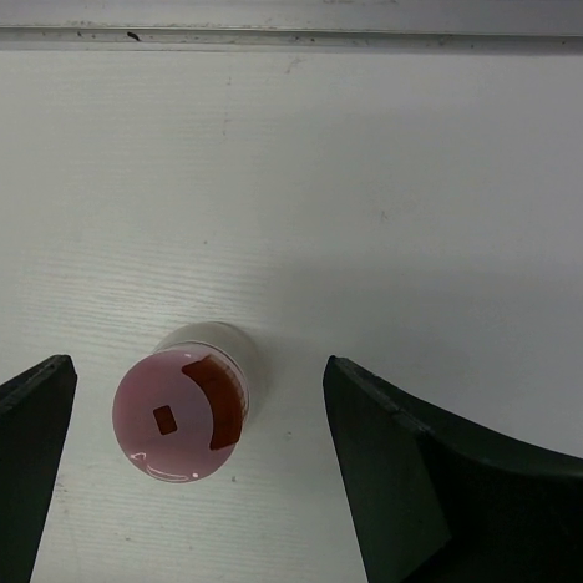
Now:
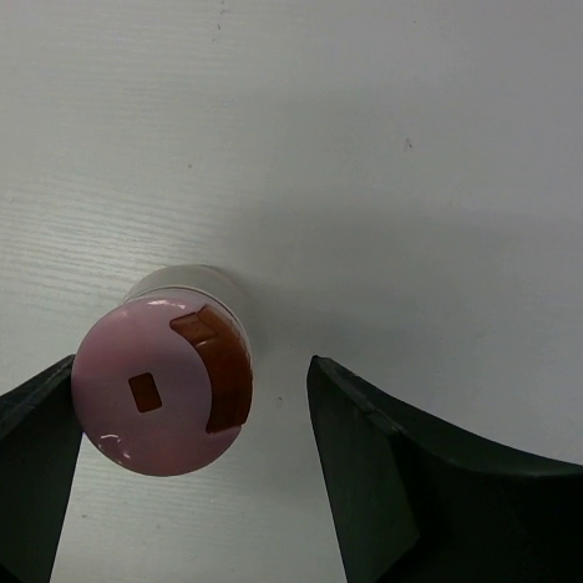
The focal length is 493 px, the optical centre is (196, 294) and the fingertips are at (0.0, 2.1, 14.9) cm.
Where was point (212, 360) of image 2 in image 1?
[213, 395]
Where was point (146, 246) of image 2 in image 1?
[172, 308]
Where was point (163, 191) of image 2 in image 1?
[185, 263]
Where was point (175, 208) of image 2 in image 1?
[195, 277]
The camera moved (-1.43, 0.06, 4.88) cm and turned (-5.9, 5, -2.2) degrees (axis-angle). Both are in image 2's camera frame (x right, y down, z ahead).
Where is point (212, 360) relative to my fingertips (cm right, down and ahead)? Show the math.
Same point in image 1: (213, 395)
Lens distortion: small
With the camera's turn undone = (213, 395) rotated by (5.9, -5, 2.2) degrees = (167, 343)
Parallax in x = 167 - 212 = -45 px
Pixels from centre = 167 - 196 = -29 px
Depth = (focal length * move right - pixels from centre * move ahead) / parallax = (493 * (-1.43) - (-29) * 4.88) / (-45) = (-704.99 - (-141.52)) / (-45) = -563.47 / (-45) = 12.5 cm
Right of the camera = (x - centre x) * depth / focal length = (212 - 196) * 12.5 / 493 = 0.4 cm
Down from the camera = (y - centre y) * depth / focal length = (360 - 294) * 12.5 / 493 = 1.7 cm
Offset = (right, down, depth) - fingertips = (0.4, 1.7, 12.5) - (0.0, 2.1, 14.9) = (0.4, -0.4, -2.4) cm
Between the fingers? no
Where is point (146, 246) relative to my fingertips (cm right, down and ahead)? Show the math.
Same point in image 1: (172, 308)
Lens distortion: small
With the camera's turn undone = (172, 308) rotated by (5.9, -5, 2.2) degrees = (129, 255)
Parallax in x = 129 - 146 = -17 px
Pixels from centre = 129 - 196 = -67 px
Depth = (focal length * move right - pixels from centre * move ahead) / parallax = (493 * (-1.43) - (-67) * 4.88) / (-17) = (-704.99 - (-326.96)) / (-17) = -378.03 / (-17) = 22.2 cm
Right of the camera = (x - centre x) * depth / focal length = (146 - 196) * 22.2 / 493 = -2.3 cm
Down from the camera = (y - centre y) * depth / focal length = (246 - 294) * 22.2 / 493 = -2.2 cm
Offset = (right, down, depth) - fingertips = (-2.3, -2.2, 22.2) - (0.0, 2.1, 14.9) = (-2.3, -4.3, 7.3) cm
Between the fingers? no
